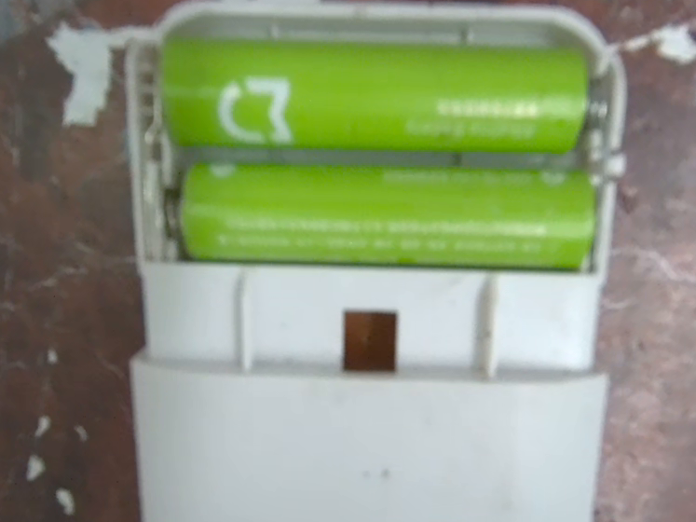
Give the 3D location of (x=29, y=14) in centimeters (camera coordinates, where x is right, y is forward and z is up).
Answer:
(-3.8, 8.1, 2.7)

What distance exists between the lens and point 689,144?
0.256 feet

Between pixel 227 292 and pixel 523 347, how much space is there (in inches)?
1.25

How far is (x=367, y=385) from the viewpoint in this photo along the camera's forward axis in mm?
64

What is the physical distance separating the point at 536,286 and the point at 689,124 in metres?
0.031

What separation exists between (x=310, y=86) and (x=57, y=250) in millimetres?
41

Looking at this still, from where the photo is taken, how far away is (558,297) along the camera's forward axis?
2.59 inches

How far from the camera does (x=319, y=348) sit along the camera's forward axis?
0.067m

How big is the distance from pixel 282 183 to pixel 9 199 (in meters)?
0.040

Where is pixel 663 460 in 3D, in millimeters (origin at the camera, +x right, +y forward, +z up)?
(44, 82, -26)

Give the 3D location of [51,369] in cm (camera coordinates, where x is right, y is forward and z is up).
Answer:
(-4.0, 8.6, -1.4)

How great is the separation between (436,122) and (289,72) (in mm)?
16

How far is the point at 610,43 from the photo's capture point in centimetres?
7.7

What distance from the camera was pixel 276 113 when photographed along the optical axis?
6.7 centimetres

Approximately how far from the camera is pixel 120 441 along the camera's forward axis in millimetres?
86

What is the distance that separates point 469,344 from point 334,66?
0.030 metres

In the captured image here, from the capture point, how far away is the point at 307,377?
0.065 meters

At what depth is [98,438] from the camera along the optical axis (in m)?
0.086
